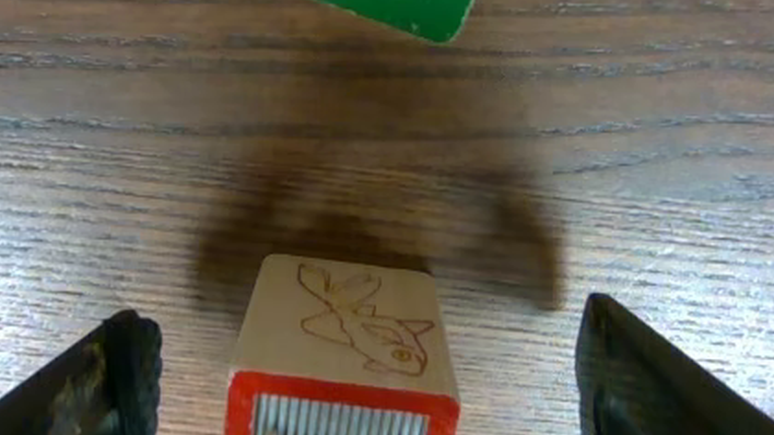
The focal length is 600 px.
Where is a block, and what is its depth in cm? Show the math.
Position in the image: (343, 384)
Edge pixels: (234, 357), (448, 357)
Size in pixels = 448 − 234 = 214 px
Actual size ≈ 2.8 cm
Depth = focal length × actual size ÷ size in pixels = 600 × 2.8 ÷ 214 = 7.9 cm
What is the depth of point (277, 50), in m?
0.09
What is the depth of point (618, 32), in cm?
9.1
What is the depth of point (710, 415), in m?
0.07
